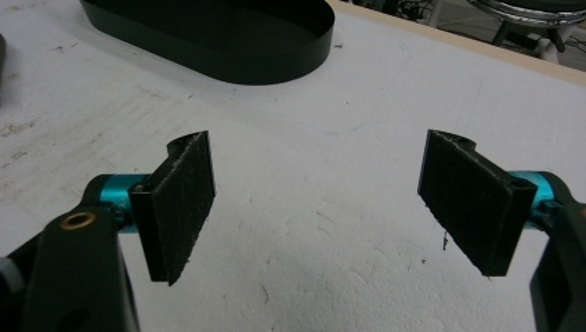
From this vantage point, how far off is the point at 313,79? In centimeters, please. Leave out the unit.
27.3
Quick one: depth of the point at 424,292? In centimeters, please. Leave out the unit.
15.5
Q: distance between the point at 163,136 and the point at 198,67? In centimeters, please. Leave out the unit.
8.3
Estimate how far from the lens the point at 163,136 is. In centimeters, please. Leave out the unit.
22.2
